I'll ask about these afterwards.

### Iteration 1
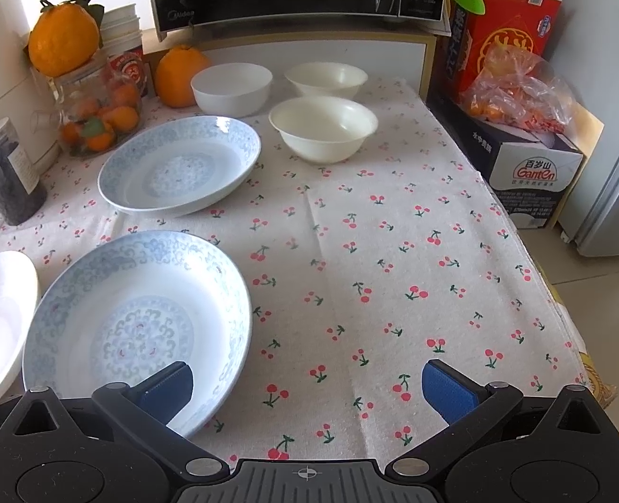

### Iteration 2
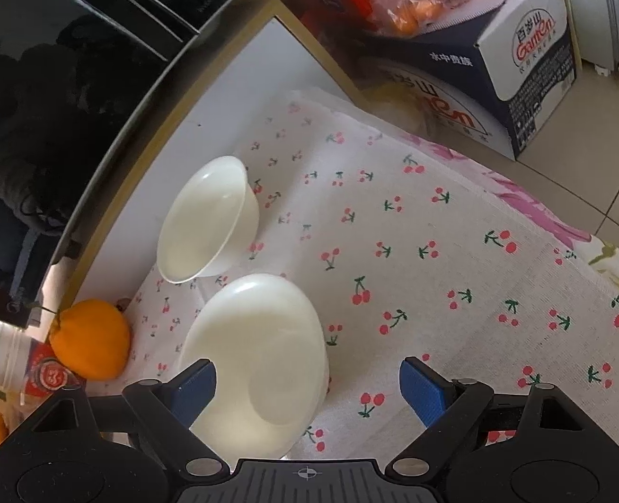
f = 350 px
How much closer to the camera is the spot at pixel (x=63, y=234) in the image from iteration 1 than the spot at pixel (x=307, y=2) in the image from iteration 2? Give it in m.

0.204 m

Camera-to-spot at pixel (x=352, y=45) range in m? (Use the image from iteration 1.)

0.545 m

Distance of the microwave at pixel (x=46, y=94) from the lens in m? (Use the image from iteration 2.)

0.226 m

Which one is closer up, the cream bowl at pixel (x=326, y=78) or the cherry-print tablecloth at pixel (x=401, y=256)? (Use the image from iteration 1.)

The cherry-print tablecloth

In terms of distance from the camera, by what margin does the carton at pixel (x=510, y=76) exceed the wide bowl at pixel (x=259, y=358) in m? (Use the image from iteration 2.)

0.143 m

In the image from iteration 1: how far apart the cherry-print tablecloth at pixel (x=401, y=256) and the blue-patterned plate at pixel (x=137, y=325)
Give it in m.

0.219 m

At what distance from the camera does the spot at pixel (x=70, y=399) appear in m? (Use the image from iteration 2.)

0.069 m

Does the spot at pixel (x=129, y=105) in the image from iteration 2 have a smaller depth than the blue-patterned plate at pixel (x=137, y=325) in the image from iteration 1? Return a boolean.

False

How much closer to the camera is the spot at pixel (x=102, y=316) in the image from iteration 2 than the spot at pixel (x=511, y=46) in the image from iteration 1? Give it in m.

0.236 m

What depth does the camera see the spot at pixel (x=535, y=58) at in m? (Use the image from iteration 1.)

0.562 m

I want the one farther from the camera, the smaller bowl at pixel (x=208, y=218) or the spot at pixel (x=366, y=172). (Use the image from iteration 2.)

The smaller bowl at pixel (x=208, y=218)

